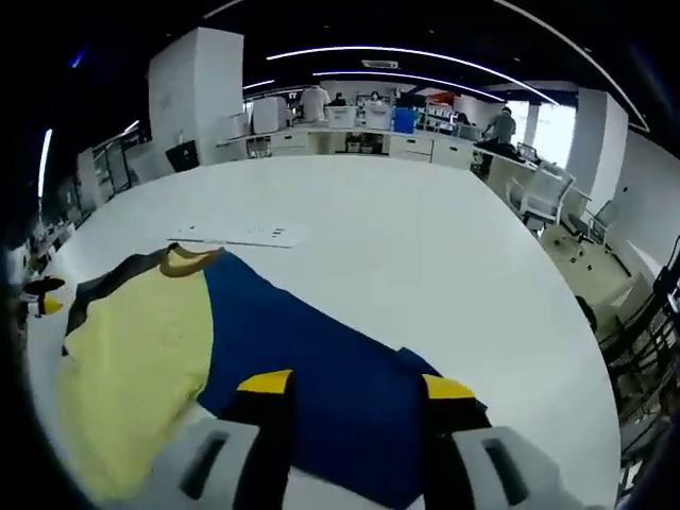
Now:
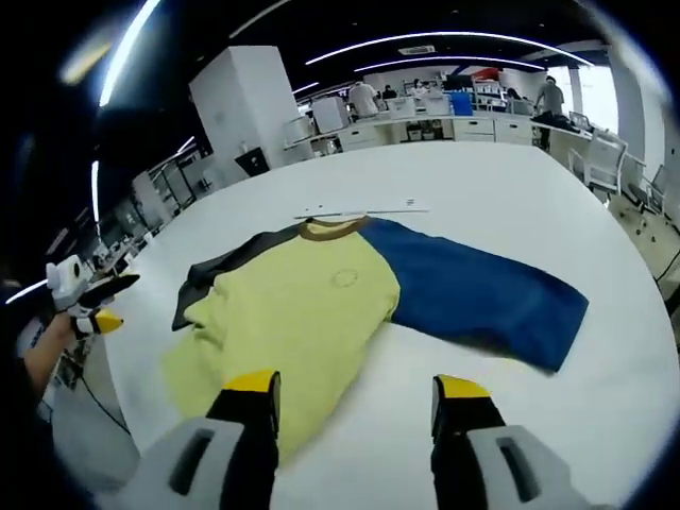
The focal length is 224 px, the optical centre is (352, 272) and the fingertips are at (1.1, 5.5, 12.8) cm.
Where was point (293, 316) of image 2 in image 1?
[126, 371]
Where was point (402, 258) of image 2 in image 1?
[230, 316]
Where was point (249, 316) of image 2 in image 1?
[101, 359]
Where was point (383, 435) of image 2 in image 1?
out of view
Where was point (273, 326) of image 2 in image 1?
[112, 379]
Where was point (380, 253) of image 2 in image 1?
[212, 306]
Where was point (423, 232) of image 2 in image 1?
[269, 279]
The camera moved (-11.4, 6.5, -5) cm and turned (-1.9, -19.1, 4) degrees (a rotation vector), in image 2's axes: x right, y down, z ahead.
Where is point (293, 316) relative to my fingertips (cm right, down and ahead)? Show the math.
Same point in image 1: (126, 371)
Lens distortion: too large to triangulate
Depth by eye ≈ 26.0 cm
Right of the camera ≈ -7.1 cm
Down from the camera ≈ 5.3 cm
Offset = (right, down, depth) − fingertips = (-7.1, 5.3, 26.0) − (1.1, 5.5, 12.8) = (-8.2, -0.2, 13.2) cm
Between the fingers? no
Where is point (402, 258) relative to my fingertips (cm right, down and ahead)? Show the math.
Same point in image 1: (230, 316)
Lens distortion: too large to triangulate
Depth by eye ≈ 28.4 cm
Right of the camera = (x − centre x) × depth ÷ focal length = (402 − 352) × 28.4 ÷ 224 = 6.3 cm
Down from the camera = (y − centre y) × depth ÷ focal length = (258 − 272) × 28.4 ÷ 224 = -1.8 cm
Offset = (right, down, depth) − fingertips = (6.3, -1.8, 28.4) − (1.1, 5.5, 12.8) = (5.2, -7.3, 15.6) cm
Between the fingers? no
